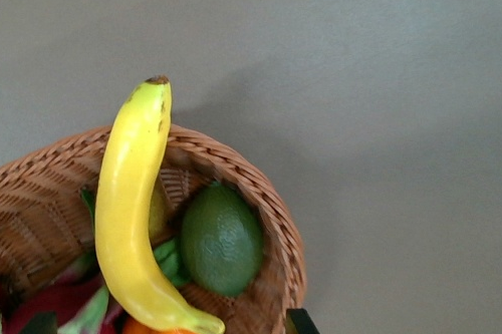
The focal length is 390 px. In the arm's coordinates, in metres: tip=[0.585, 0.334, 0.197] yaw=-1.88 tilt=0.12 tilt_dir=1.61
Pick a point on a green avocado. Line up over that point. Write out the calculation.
Green avocado: pixel (221, 239)
Going straight down, the gripper lands at: (200, 229)
Offset right in the picture ≈ 0.016 m
Offset up in the picture ≈ -0.007 m
Picture right, in the arm's axes = (cos(yaw), sin(yaw)) = (cos(-1.88), sin(-1.88)) = (-0.304, -0.953)
Picture up, in the arm's axes = (-sin(yaw), cos(yaw)) = (0.953, -0.304)
Move = offset right × picture right + offset up × picture up = 0.016 × (-0.304, -0.953) + (-0.007) × (0.953, -0.304) = (-0.012, -0.013) m
Target = tip + move = (0.585, 0.334) + (-0.012, -0.013) = (0.573, 0.321) m
Length of the move = √((-0.012)² + (-0.013)²) = 0.018 m
Lined up before the move (within 0.02 m)? 0.018 < 0.02, so yes
